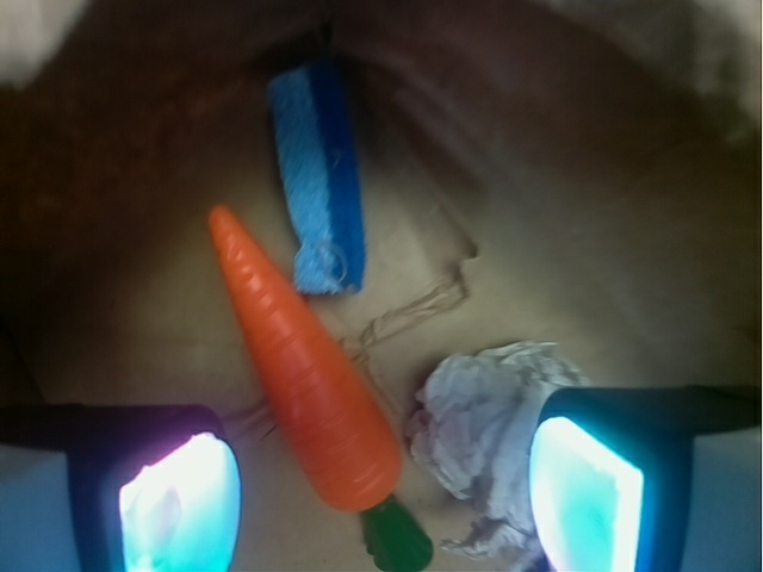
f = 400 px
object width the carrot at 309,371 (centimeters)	2.4
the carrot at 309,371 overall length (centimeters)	9.5
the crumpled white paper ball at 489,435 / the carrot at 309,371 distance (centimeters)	5.2
